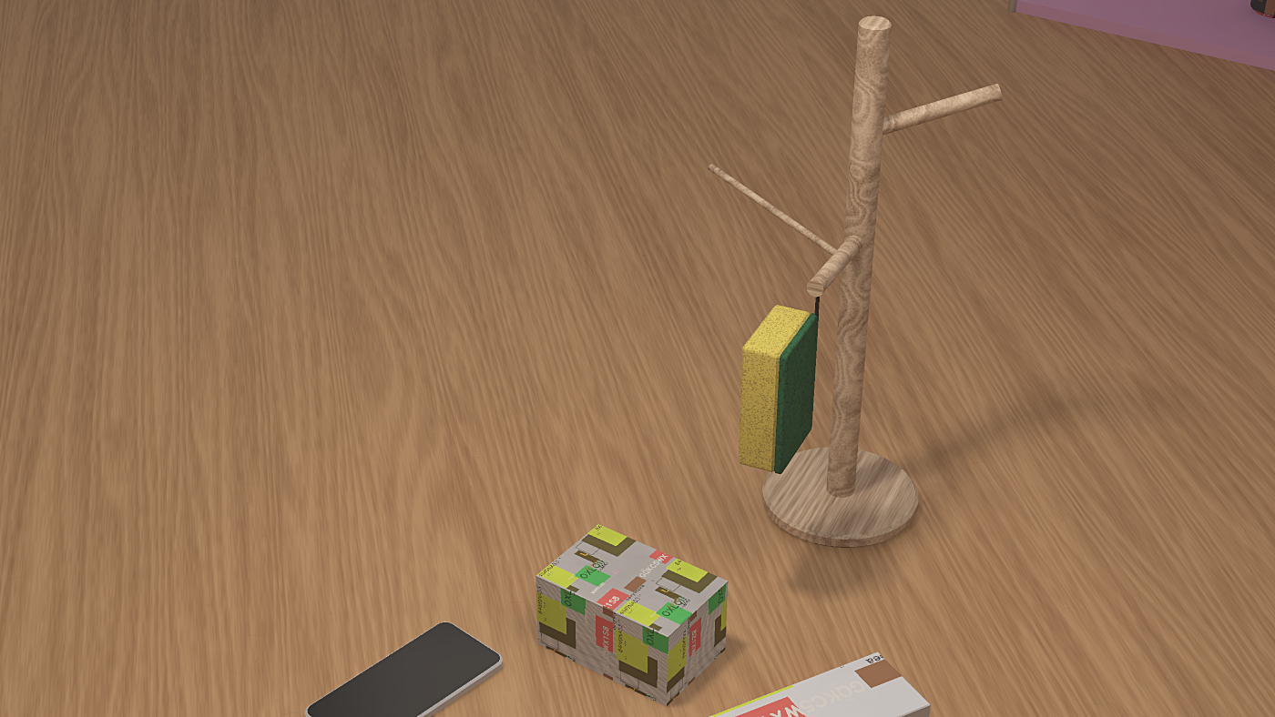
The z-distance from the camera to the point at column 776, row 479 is 1.7 m.
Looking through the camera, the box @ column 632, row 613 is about 1.4 m away.
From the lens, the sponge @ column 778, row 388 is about 1.4 m away.
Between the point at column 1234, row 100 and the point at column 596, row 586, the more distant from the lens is the point at column 1234, row 100.
